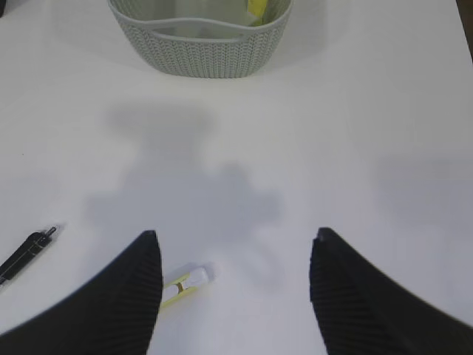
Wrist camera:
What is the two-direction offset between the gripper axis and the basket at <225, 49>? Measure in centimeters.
0.3 cm to the left, 3.5 cm up.
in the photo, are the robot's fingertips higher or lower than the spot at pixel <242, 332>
Higher.
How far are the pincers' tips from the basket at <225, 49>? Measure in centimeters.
Roughly 20.8 cm.
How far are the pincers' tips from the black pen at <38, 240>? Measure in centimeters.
Roughly 24.2 cm.
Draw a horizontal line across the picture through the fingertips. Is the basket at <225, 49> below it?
No.
